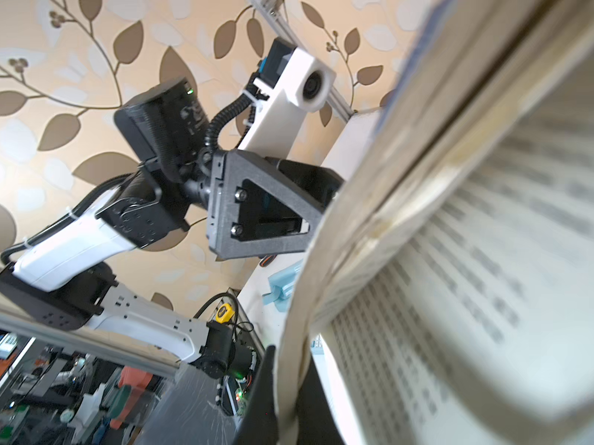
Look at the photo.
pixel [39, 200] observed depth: 571mm.
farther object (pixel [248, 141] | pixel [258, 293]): Pixel [258, 293].
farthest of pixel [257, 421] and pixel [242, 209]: Pixel [242, 209].
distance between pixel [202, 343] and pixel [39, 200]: 523mm.
